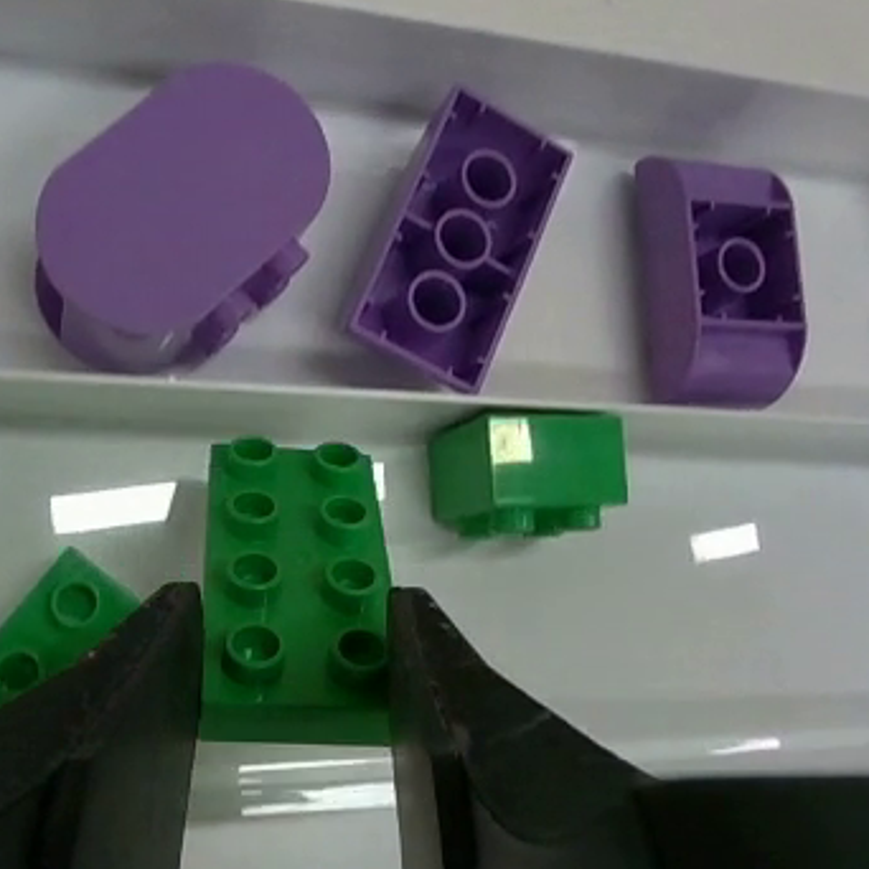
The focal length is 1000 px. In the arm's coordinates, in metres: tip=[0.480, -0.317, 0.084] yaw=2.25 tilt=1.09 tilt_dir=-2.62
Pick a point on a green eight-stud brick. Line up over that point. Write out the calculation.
Green eight-stud brick: at (290, 562)
Where the gripper would land: (302, 610)
Error right in the picture ≈ -0.001 m
Error up in the picture ≈ 0.008 m
Picture right, in the arm's axes = (cos(yaw), sin(yaw)) = (cos(2.25), sin(2.25)) = (-0.628, 0.778)
Picture up, in the arm's axes = (-sin(yaw), cos(yaw)) = (-0.778, -0.628)
Move = error right × picture right + error up × picture up = -0.001 × (-0.628, 0.778) + 0.008 × (-0.778, -0.628) = (-0.006, -0.006) m
Target = tip + move = (0.480, -0.317) + (-0.006, -0.006) = (0.474, -0.323) m
Distance to move = √((-0.006)² + (-0.006)²) = 0.008 m
Already lined up (within 0.02 m)? 0.008 < 0.02, so yes
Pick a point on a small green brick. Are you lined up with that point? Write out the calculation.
Small green brick: at (529, 468)
Where the gripper would land: (302, 610)
Error right in the picture ≈ 0.054 m
Error up in the picture ≈ 0.031 m
Picture right, in the arm's axes = (cos(yaw), sin(yaw)) = (cos(2.25), sin(2.25)) = (-0.628, 0.778)
Picture up, in the arm's axes = (-sin(yaw), cos(yaw)) = (-0.778, -0.628)
Move = error right × picture right + error up × picture up = 0.054 × (-0.628, 0.778) + 0.031 × (-0.778, -0.628) = (-0.058, 0.023) m
Target = tip + move = (0.480, -0.317) + (-0.058, 0.023) = (0.422, -0.294) m
Distance to move = √((-0.058)² + 0.023²) = 0.062 m
Lined up (within 0.02 m)? 0.062 ≥ 0.02, so no
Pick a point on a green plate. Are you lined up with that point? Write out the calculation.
Green plate: at (54, 626)
Where the gripper would land: (302, 610)
Error right in the picture ≈ -0.038 m
Error up in the picture ≈ 0.000 m
Picture right, in the arm's axes = (cos(yaw), sin(yaw)) = (cos(2.25), sin(2.25)) = (-0.628, 0.778)
Picture up, in the arm's axes = (-sin(yaw), cos(yaw)) = (-0.778, -0.628)
Move = error right × picture right + error up × picture up = -0.038 × (-0.628, 0.778) + 0.000 × (-0.778, -0.628) = (0.024, -0.030) m
Target = tip + move = (0.480, -0.317) + (0.024, -0.030) = (0.504, -0.347) m
Distance to move = √(0.024² + (-0.030)²) = 0.038 m
Lined up (within 0.02 m)? 0.038 ≥ 0.02, so no
